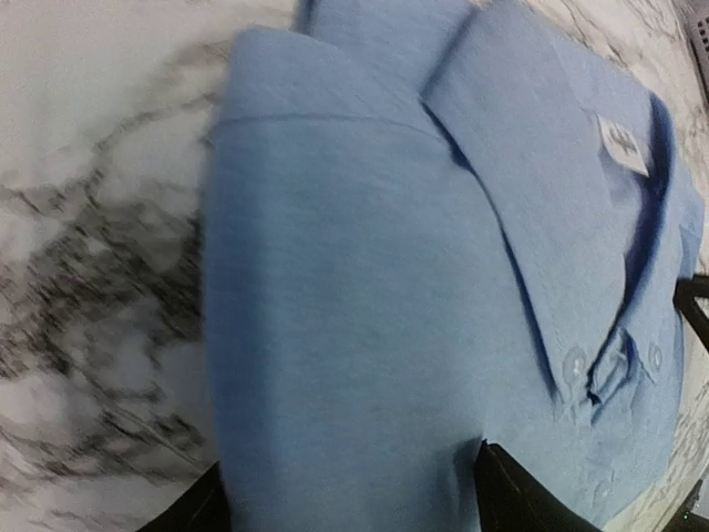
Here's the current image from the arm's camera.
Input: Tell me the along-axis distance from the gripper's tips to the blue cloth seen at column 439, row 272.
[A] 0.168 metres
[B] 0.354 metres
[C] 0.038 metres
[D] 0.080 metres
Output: C
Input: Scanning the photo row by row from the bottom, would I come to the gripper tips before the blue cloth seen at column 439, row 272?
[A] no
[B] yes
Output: B
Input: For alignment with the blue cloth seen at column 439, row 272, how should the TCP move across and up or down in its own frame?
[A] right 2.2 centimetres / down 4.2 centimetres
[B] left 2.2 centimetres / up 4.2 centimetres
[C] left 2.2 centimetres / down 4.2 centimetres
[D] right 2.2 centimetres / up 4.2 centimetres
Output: D
